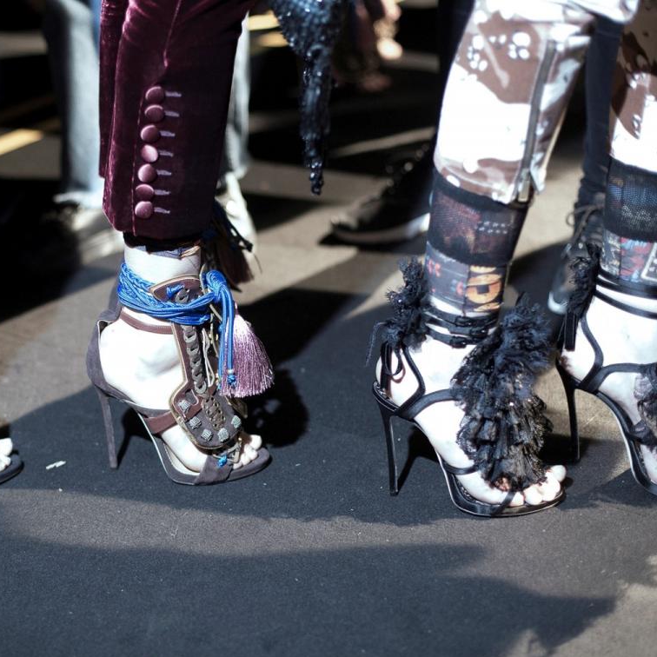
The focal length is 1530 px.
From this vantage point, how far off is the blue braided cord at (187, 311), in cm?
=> 177.2
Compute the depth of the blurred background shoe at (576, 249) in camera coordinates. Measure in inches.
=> 85.2
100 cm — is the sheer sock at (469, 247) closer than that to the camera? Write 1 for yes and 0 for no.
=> 0
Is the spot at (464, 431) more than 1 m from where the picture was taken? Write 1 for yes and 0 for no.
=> 1
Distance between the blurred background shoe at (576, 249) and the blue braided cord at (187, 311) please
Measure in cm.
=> 68.1
